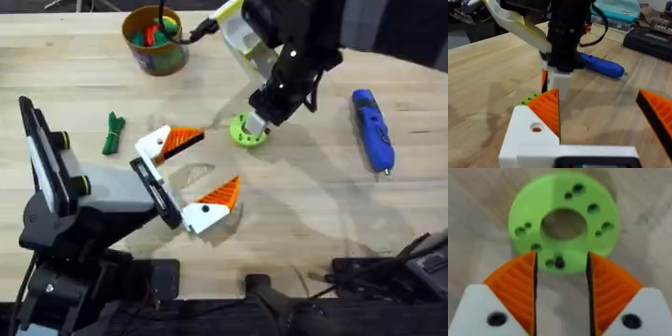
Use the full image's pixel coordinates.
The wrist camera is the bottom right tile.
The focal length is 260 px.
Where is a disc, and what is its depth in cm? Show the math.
Position in the image: (536, 209)
Endpoints: (508, 221), (619, 221)
Size in the image = 619 - 508 = 111 px
Real size ~ 8.9 cm
Distance = focal length * real size / size in the image = 260 * 8.9 / 111 = 20.8 cm
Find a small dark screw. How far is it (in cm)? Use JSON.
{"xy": [558, 262], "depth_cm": 22.1}
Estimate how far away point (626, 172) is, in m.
0.21
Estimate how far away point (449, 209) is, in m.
0.22
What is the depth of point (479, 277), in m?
0.26
